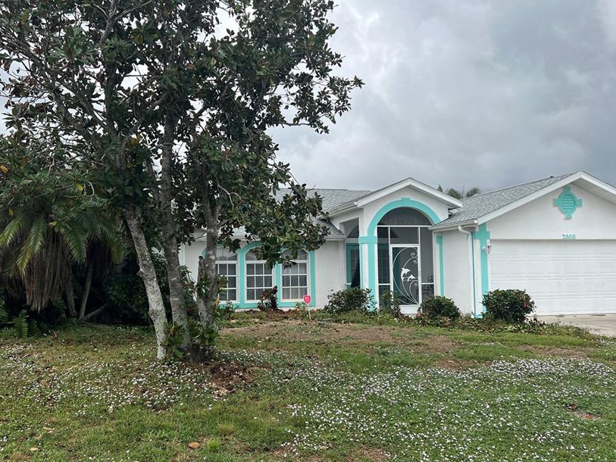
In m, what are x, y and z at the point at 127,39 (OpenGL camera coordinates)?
(-2.44, 2.58, -6.62)

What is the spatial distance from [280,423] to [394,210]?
1161 centimetres

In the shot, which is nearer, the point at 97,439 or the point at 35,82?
the point at 97,439

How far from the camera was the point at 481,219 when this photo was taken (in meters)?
14.4

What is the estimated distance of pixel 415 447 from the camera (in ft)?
15.6

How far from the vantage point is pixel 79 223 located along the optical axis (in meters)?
9.87

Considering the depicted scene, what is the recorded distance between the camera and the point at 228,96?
7.20m

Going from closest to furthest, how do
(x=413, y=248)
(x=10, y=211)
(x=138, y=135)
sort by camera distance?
(x=10, y=211), (x=138, y=135), (x=413, y=248)

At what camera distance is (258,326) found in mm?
12609

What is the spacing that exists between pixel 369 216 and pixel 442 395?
30.6 feet

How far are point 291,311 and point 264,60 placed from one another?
974cm

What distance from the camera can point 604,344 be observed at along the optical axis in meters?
10.3

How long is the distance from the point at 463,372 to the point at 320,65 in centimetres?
532

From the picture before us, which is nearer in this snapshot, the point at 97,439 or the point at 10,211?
the point at 97,439

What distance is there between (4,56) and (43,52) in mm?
584

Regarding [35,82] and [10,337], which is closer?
[35,82]

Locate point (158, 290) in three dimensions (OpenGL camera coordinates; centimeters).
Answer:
(-218, -87, -712)

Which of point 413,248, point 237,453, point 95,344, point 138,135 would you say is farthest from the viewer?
point 413,248

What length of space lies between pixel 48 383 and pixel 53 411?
1194mm

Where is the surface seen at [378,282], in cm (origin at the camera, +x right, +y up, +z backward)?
(229, -170, -1597)

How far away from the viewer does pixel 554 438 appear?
5.04m

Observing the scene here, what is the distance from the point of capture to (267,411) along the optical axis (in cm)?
567

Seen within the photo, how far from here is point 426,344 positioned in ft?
32.3
